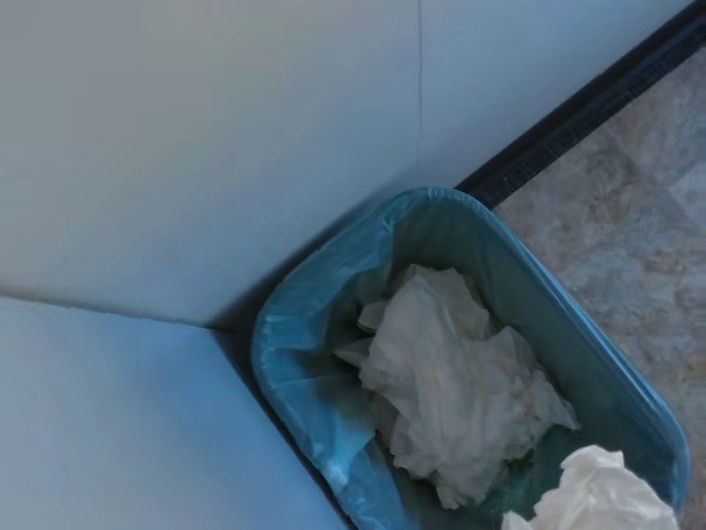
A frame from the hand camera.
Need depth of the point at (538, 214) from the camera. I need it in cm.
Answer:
92.4 centimeters
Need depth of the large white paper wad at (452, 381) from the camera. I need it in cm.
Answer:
71.3 centimeters
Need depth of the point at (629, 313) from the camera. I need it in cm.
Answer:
90.6 centimeters
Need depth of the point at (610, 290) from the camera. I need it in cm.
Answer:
91.0 centimeters
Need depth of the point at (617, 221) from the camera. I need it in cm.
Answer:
91.0 centimeters
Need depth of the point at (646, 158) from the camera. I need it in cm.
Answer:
90.7 centimeters
